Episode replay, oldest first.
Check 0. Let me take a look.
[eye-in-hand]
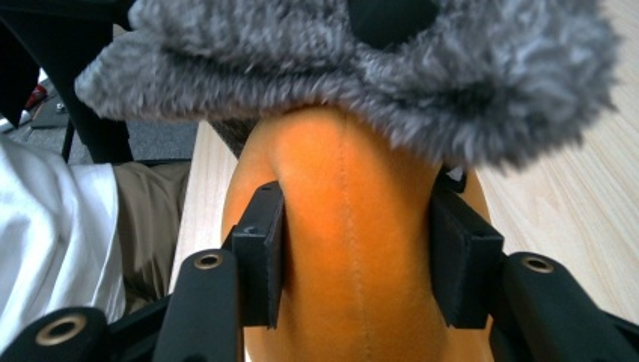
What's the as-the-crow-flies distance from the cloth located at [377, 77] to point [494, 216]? roughly 19.8 cm
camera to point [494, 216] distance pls Looks like 22.4 cm.
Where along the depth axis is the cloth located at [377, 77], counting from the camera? It's roughly 6.5 cm from the lens.
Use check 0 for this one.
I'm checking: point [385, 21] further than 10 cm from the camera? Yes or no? no
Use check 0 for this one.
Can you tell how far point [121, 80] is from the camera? Close to 9.9 cm.
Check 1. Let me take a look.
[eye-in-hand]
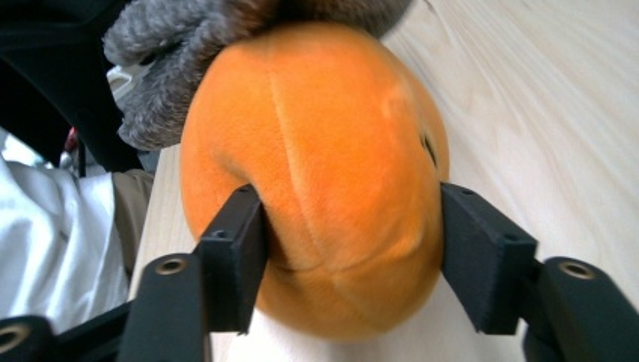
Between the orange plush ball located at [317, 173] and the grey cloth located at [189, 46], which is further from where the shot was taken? The farther one is the grey cloth.
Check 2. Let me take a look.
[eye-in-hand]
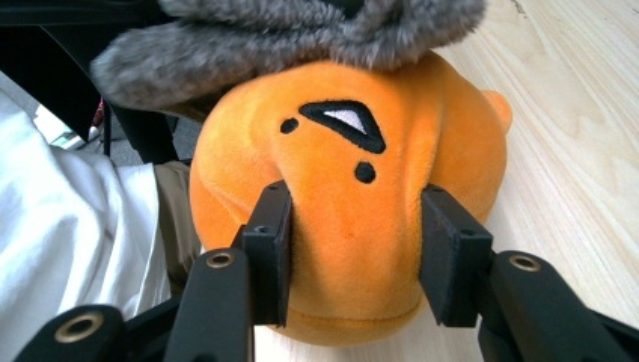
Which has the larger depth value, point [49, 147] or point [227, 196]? It would be point [49, 147].
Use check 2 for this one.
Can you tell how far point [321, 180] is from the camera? Maybe 8.5 cm.
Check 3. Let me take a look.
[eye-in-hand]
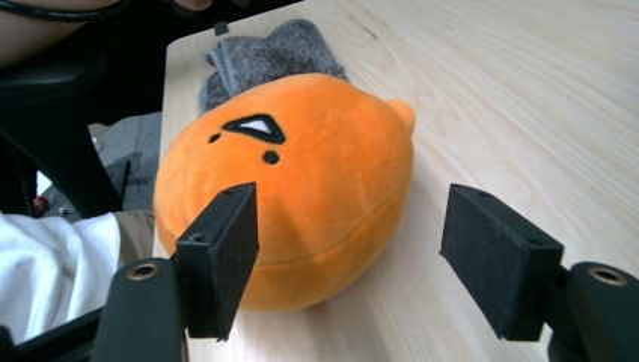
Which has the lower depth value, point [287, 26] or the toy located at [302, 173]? Pretty sure it's the toy located at [302, 173].
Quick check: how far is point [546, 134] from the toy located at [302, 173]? Around 21.3 cm.
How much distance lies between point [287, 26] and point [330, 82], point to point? Best guess: 25.7 cm.
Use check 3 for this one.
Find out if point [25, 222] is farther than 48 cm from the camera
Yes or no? no
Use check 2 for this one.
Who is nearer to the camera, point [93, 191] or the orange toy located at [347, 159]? Looks like the orange toy located at [347, 159].
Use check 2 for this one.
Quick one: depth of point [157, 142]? It's about 48.3 cm away.
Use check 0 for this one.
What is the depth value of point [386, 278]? Around 8.0 cm.
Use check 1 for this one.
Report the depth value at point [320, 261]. Its depth is about 8.2 cm.
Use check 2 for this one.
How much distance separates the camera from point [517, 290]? Maybe 5.8 cm.
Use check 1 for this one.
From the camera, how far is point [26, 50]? Maybe 35.4 cm.
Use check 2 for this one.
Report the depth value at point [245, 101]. Its depth is about 10.3 cm.
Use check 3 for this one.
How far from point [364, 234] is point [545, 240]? Close to 7.5 cm.
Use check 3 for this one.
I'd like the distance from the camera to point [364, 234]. Around 13.7 cm.
